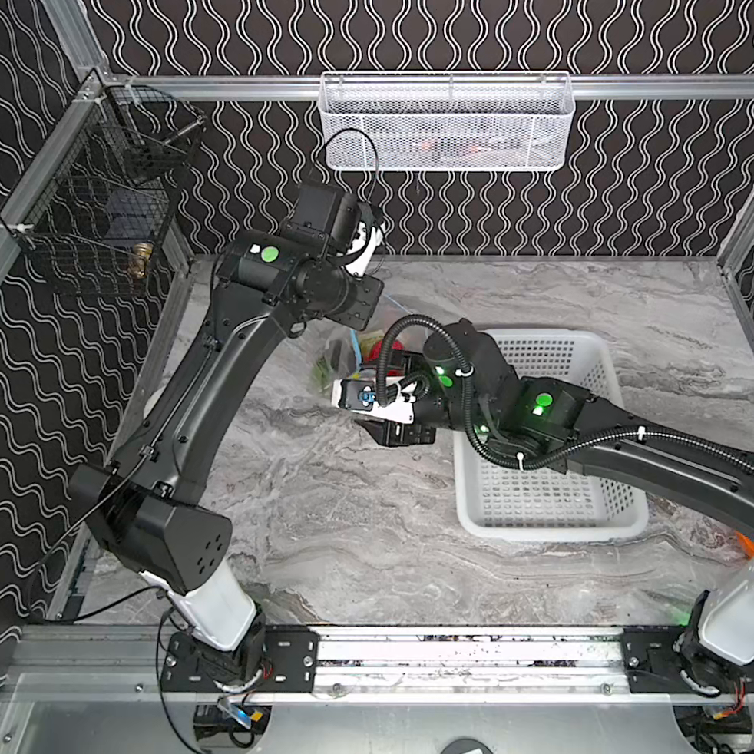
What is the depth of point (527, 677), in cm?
75.0
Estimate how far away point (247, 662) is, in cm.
66.4
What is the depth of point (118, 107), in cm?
95.2
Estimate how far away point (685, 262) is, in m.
1.233
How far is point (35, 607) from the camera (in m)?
0.809
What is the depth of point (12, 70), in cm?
76.1
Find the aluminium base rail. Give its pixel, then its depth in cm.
(355, 667), 76.2 cm
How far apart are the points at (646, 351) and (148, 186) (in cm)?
92.4
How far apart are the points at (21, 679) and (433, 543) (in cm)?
56.7
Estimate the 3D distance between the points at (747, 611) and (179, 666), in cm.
68.5
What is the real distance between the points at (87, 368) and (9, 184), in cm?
30.9
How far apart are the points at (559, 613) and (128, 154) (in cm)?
97.8
